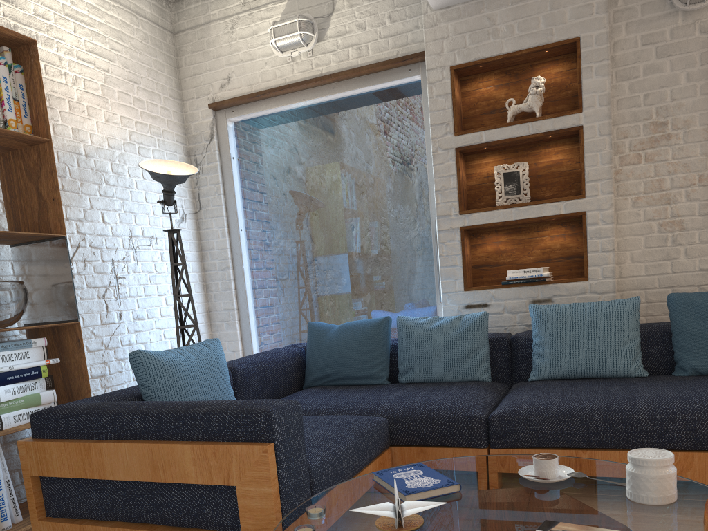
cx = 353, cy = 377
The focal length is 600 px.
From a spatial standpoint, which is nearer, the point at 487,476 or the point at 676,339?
the point at 487,476

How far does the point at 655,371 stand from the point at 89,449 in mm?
2566

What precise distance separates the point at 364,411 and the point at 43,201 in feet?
5.85

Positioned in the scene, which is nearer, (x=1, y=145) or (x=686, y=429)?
(x=686, y=429)

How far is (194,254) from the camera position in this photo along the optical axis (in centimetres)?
433

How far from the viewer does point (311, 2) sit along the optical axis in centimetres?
379

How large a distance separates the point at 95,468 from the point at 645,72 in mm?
3283

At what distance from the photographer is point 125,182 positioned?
12.2ft

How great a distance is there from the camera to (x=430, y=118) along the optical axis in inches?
136

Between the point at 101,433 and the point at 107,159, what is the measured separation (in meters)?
2.25

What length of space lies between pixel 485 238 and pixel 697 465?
186cm

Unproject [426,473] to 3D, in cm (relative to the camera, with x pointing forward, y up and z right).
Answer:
(168, -27, 20)

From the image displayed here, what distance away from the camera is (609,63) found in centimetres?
309

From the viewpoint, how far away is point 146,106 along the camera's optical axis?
391 cm

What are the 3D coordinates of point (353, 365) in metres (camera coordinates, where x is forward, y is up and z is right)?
(3.41, 0.07, 0.00)

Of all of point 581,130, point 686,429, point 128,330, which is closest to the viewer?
point 686,429

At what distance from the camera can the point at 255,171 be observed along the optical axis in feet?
13.9

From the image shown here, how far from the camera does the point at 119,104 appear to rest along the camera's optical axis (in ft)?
12.1

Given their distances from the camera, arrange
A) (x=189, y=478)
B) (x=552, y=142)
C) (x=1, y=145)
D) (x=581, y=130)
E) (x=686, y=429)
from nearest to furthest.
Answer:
(x=189, y=478)
(x=686, y=429)
(x=1, y=145)
(x=581, y=130)
(x=552, y=142)

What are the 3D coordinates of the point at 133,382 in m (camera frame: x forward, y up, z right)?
(3.74, -0.03, -1.37)

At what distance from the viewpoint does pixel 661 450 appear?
56.4 inches

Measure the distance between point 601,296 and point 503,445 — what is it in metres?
1.26

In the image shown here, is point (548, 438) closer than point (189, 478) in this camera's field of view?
No
